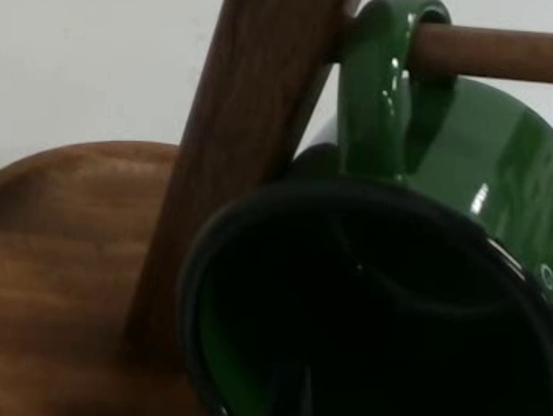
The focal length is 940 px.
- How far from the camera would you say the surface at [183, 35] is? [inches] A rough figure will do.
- 16 inches
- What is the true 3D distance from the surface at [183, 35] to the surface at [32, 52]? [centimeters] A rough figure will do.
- 7 centimeters
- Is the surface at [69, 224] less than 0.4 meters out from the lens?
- yes
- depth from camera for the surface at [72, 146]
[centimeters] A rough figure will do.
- 33 centimeters
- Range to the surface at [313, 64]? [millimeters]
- 195 millimeters
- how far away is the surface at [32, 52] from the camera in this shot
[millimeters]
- 381 millimeters
